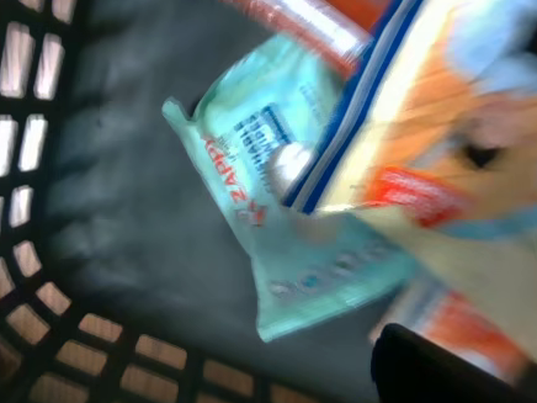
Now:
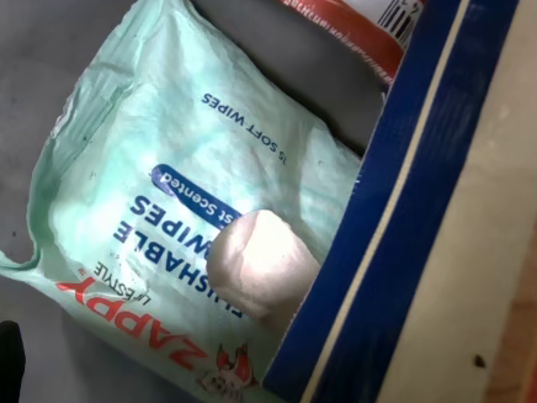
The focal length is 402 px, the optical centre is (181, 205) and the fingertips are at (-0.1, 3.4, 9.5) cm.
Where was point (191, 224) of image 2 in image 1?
[268, 138]
